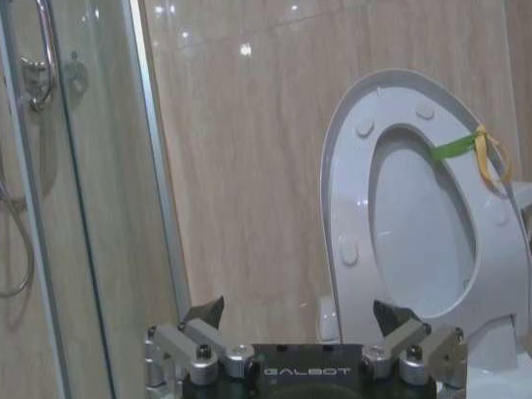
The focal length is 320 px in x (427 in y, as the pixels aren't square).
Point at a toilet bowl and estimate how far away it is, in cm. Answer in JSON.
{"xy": [427, 240], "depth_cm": 68.6}
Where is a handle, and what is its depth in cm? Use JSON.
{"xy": [38, 99], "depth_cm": 54.7}
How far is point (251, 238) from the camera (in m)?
0.973
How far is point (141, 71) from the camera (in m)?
0.923
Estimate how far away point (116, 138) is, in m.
0.784
